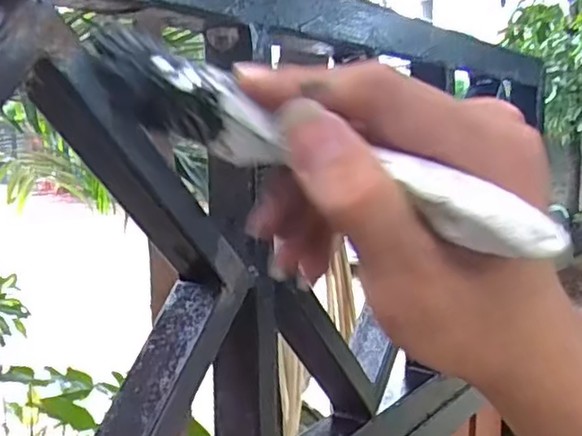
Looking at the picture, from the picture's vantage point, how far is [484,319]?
0.632 feet

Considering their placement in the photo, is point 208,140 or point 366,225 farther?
point 208,140

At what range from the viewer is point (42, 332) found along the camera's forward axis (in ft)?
8.32

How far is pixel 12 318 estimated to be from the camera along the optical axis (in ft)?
8.11

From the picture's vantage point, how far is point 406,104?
0.18m

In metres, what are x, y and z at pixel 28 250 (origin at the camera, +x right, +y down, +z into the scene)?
(-1.062, 0.130, 2.515)

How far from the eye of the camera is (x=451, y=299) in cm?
18.4

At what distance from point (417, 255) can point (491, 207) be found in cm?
2.4

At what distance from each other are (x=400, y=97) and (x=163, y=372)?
8.72 inches

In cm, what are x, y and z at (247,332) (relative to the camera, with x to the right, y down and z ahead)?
(-2.6, 7.0, 38.0)

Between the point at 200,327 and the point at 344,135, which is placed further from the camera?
the point at 200,327

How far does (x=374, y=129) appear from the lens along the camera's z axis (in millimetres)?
185

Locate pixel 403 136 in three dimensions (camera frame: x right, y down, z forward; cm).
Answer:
(3.3, -2.4, 18.3)

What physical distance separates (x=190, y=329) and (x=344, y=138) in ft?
0.66

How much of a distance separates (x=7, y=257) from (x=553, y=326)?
8.477 feet

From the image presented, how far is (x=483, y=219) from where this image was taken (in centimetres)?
16.8

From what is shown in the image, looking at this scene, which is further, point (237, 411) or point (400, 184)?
point (237, 411)

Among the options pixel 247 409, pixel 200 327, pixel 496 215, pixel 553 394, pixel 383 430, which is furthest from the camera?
pixel 383 430

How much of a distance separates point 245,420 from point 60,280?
237.2 centimetres

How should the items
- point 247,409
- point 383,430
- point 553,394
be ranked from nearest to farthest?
point 553,394 → point 247,409 → point 383,430

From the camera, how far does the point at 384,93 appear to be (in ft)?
0.60

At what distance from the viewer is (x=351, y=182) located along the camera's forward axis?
0.573ft
